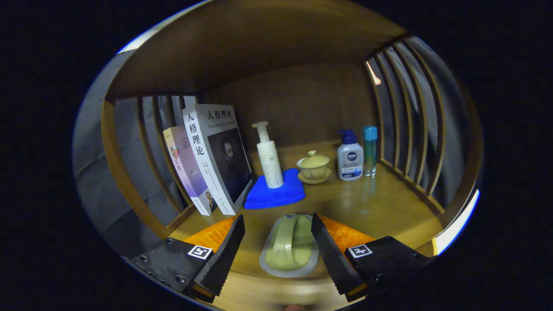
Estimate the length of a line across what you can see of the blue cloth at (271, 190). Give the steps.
Real span ≈ 12.7 cm
Opposite edges: (247, 197), (302, 183)
Span in the image = √((302 − 247)² + (197 − 183)²) = 57 px
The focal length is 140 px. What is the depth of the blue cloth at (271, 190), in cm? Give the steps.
Depth = focal length × real span ÷ span in the image = 140 × 12.7 ÷ 57 = 31.2 cm
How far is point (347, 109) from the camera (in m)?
0.330
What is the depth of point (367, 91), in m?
0.294
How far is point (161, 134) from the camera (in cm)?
23.7
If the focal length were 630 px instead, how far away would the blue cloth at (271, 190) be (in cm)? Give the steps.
Depth = focal length × real span ÷ span in the image = 630 × 12.7 ÷ 57 = 140.4 cm
